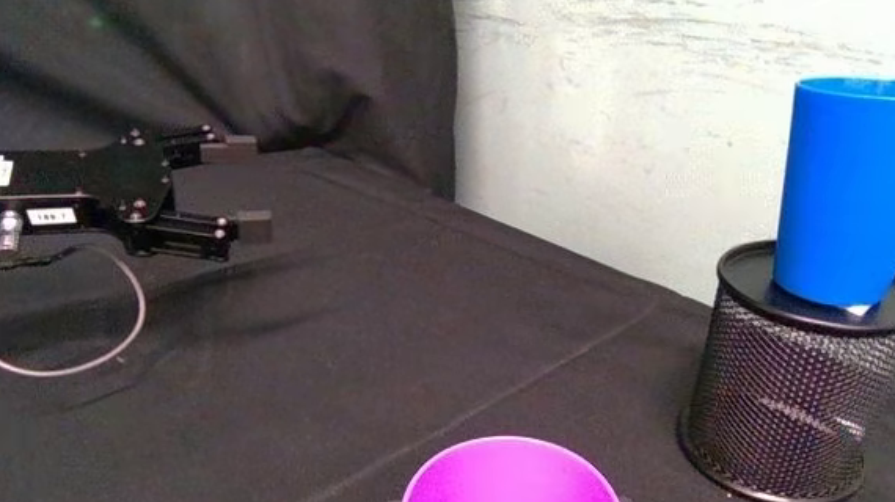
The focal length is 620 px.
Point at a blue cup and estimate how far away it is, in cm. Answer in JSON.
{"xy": [876, 143], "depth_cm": 21.1}
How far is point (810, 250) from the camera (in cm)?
24.3
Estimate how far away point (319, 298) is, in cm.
46.2
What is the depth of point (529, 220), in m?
0.971
